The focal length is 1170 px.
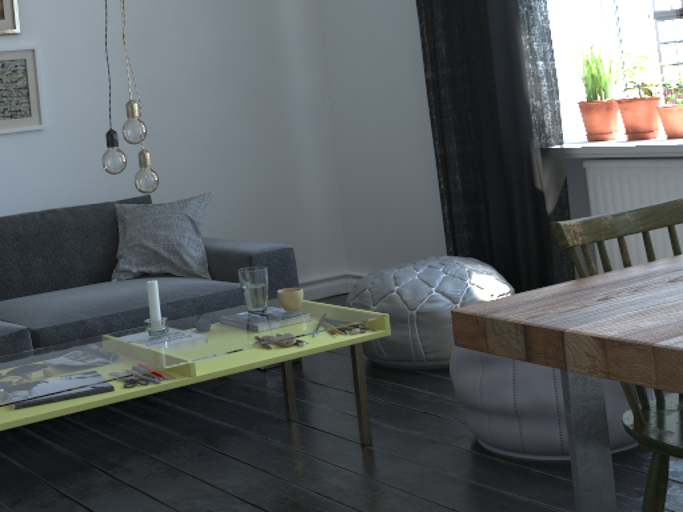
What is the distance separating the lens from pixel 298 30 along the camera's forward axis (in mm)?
6301

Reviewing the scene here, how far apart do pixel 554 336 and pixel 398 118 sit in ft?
13.6

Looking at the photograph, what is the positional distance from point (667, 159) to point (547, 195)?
0.52 meters

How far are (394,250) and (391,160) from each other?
0.47m

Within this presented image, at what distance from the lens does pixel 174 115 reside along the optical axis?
5894mm

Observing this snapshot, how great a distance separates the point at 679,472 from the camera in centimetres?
338

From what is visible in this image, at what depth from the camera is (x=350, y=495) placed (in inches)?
134

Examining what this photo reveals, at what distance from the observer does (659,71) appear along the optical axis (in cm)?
523

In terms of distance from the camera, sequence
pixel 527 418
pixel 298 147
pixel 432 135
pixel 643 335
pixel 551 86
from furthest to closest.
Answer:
pixel 298 147 > pixel 432 135 > pixel 551 86 > pixel 527 418 > pixel 643 335

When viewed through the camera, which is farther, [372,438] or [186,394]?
[186,394]

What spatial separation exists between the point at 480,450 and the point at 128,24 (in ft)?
9.88

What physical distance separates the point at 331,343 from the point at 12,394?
7419 millimetres

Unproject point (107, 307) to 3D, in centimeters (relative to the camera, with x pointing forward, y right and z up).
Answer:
(453, -90, -20)

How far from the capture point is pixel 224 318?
11329 mm

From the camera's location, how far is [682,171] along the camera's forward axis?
4672mm

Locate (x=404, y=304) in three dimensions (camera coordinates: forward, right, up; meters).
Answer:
(4.65, 0.24, -0.18)

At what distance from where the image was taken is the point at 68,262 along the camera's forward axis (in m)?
5.14

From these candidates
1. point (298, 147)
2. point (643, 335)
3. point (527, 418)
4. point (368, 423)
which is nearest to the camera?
point (643, 335)

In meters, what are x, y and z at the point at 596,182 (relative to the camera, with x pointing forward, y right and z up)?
(5.03, 1.06, 0.32)

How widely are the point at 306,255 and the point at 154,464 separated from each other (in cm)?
270

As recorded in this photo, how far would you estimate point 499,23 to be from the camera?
506cm

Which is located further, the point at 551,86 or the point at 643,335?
the point at 551,86
